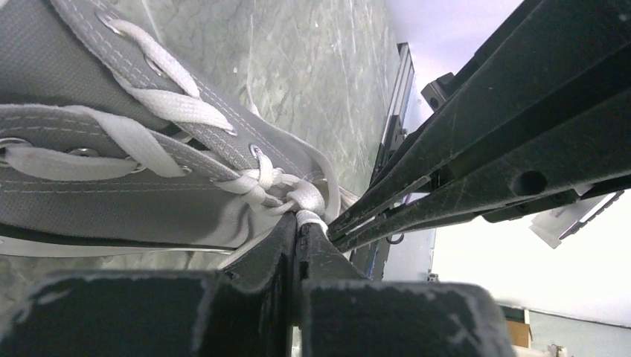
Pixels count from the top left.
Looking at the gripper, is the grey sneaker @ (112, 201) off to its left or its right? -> The answer is left.
